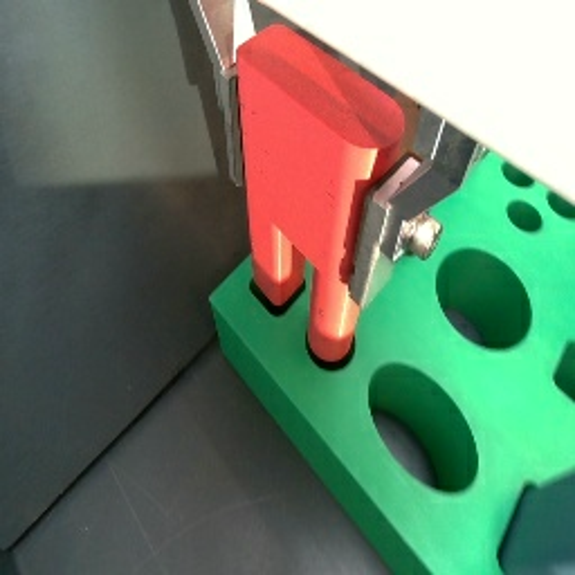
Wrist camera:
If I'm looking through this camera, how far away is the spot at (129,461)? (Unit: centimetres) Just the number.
21.0
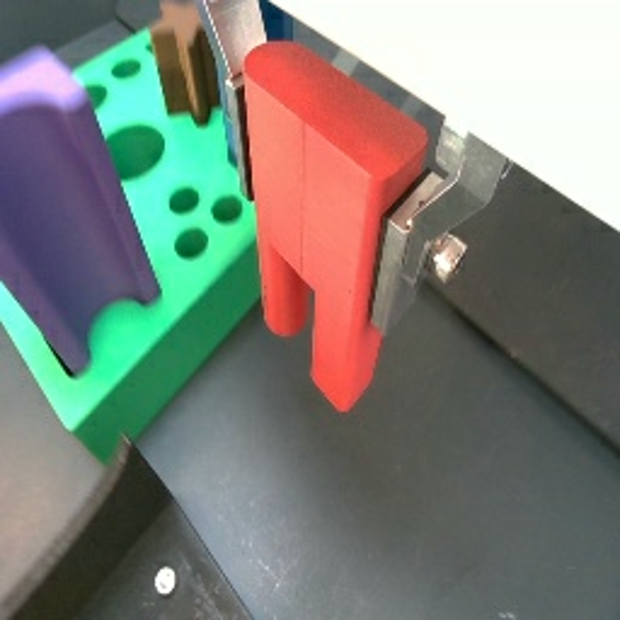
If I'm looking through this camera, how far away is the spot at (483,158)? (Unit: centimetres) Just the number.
8.8
